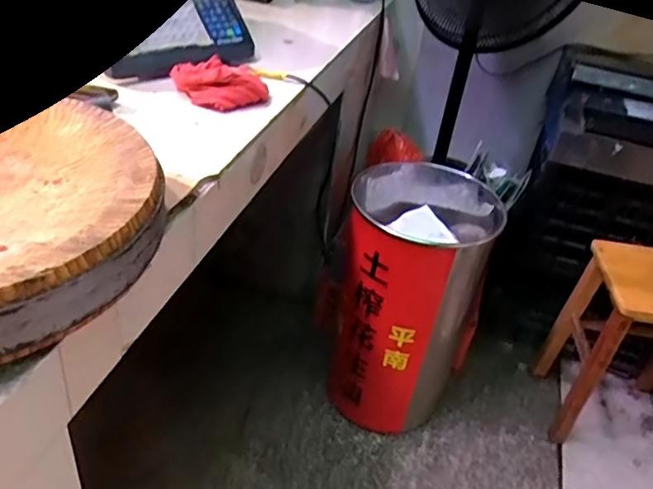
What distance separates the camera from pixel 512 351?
5.045 ft

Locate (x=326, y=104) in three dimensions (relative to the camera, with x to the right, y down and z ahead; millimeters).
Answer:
(-1, -237, 1000)

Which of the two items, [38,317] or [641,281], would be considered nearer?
[38,317]

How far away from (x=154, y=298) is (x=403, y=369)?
27.27 inches

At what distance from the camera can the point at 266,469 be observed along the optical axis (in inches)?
50.08

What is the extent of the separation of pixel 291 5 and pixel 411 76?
0.339m

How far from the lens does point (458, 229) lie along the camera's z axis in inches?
49.49

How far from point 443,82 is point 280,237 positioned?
0.523 metres

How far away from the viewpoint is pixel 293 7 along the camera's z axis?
1.312 m

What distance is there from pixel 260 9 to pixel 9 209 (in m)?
0.842

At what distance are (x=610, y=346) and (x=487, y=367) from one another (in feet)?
1.267

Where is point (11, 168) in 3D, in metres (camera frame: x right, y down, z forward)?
(-0.307, -0.075, 0.577)

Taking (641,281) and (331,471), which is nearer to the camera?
(641,281)

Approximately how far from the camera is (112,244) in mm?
498

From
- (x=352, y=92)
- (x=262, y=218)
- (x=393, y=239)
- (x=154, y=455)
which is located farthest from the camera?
(x=262, y=218)

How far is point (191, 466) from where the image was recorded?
3.919ft

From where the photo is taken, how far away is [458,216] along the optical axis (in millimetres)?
1244

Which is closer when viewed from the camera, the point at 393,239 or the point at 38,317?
the point at 38,317

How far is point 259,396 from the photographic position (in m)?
1.371

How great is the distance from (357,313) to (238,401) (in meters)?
0.371

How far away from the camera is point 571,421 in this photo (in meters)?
1.364

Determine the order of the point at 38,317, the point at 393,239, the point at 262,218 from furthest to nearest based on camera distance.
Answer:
1. the point at 262,218
2. the point at 393,239
3. the point at 38,317

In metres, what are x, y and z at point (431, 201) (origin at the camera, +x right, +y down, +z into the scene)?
(0.227, -0.094, 1.286)
